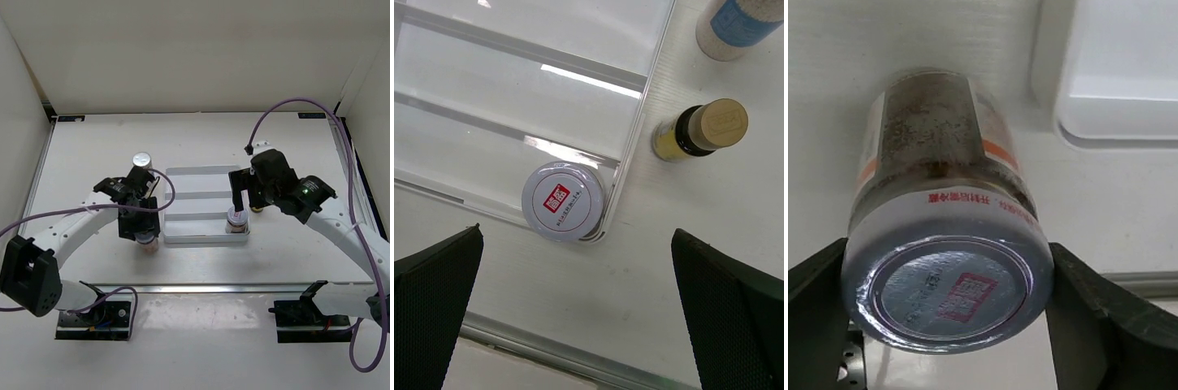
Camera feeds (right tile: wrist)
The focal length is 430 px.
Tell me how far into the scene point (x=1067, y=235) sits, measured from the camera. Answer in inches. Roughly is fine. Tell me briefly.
Measured from the camera, point (x=1067, y=235) is 11 inches away.

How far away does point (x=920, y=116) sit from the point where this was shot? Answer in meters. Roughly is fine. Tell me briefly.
Relative to the camera, point (x=920, y=116) sits at a depth of 0.15 meters.

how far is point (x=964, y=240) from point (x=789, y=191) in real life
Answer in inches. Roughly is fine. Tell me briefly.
The Euclidean distance from point (x=789, y=191) to point (x=964, y=240) measures 6 inches.

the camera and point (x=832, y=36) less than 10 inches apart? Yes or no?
Yes

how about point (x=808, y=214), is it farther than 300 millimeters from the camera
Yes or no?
No

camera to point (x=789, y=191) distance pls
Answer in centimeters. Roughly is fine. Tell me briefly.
The camera sees point (x=789, y=191) at a depth of 22 centimeters.

